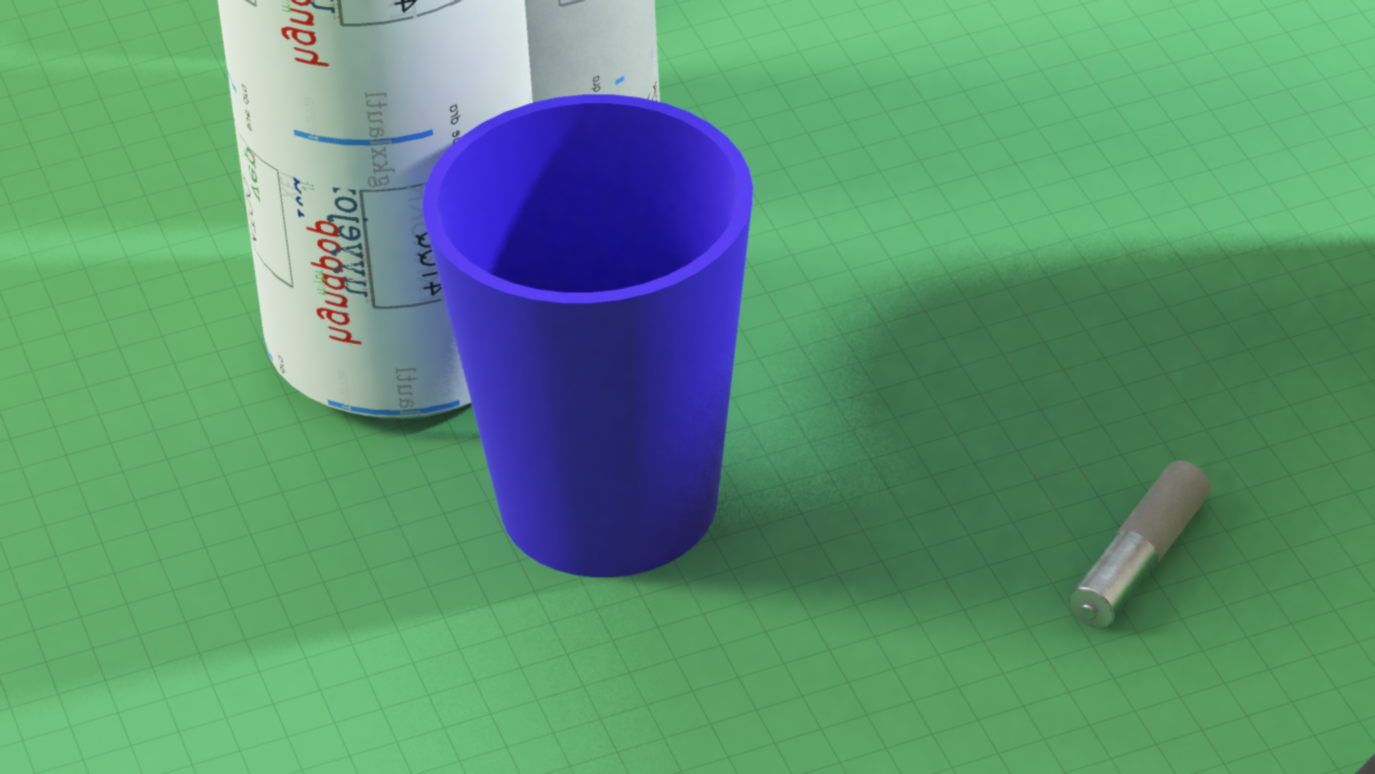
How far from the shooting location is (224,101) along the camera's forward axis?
1.010 metres

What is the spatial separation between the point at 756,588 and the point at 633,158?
9.2 centimetres

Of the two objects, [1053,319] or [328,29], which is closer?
[328,29]

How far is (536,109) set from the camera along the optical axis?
0.868 m

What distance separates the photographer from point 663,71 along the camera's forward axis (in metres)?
1.013

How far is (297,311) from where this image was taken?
905mm

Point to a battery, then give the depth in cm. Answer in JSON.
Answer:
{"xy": [1139, 544], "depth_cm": 87.2}

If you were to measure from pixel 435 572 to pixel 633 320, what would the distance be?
8.9 centimetres

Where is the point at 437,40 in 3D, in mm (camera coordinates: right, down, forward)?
(-50, -69, 854)

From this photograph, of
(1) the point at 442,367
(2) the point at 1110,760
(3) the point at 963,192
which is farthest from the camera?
(3) the point at 963,192

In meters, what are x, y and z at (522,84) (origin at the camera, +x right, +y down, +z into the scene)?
(-0.034, -0.062, 0.885)

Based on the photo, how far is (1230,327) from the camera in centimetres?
93.6

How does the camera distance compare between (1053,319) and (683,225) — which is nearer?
(683,225)

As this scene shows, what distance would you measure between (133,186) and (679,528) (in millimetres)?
181

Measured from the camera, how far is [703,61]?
101.5cm

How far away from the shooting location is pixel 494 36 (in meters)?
0.866

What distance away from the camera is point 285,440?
36.23 inches

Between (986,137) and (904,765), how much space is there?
0.655ft
